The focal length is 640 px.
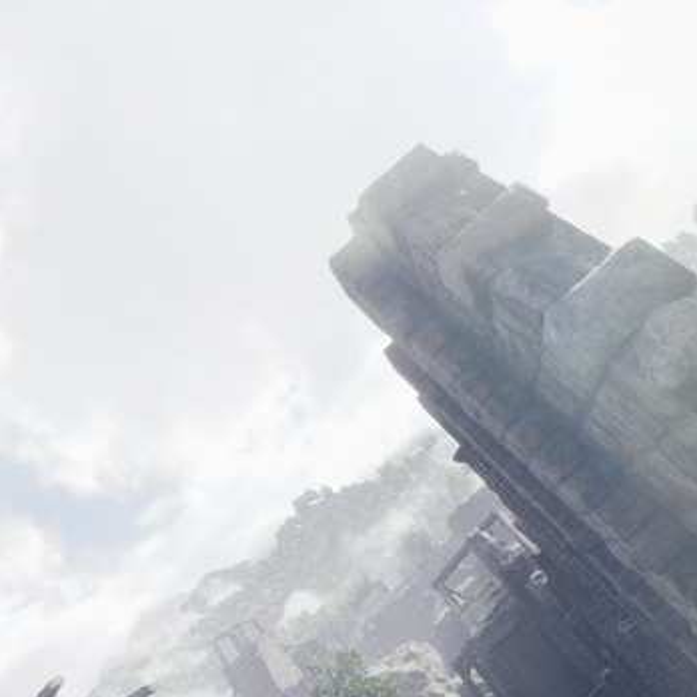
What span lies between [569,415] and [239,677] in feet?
165

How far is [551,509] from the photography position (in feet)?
33.5

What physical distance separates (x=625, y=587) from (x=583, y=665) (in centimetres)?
1913

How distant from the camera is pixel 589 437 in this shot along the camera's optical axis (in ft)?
19.3

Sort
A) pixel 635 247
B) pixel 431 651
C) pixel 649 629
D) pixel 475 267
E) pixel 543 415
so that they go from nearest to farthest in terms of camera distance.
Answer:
pixel 635 247, pixel 475 267, pixel 543 415, pixel 649 629, pixel 431 651

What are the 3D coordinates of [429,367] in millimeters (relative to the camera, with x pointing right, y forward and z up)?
(885, 7455, -170)

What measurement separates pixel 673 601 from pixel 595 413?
8.66 ft

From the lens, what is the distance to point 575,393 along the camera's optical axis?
5.09 metres

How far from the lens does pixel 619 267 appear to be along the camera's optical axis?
4.00 meters

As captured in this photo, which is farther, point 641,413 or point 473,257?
point 473,257

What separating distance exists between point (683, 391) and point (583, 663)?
85.9 ft

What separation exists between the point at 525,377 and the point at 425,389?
16.9 feet

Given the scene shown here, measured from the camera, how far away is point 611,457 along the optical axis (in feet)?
19.2

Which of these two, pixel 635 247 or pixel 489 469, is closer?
pixel 635 247

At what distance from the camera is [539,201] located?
7.28 m

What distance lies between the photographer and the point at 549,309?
161 inches

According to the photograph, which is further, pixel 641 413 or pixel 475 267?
pixel 475 267

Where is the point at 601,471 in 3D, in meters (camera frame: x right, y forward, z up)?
(2.25, 6.20, -1.06)

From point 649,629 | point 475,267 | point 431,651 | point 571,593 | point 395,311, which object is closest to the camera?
point 475,267

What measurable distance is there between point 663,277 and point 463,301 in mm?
1845

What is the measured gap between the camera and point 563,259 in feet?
14.7

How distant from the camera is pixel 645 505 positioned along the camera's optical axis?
6.06 meters

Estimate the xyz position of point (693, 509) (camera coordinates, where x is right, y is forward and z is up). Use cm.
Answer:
(248, 510, -113)
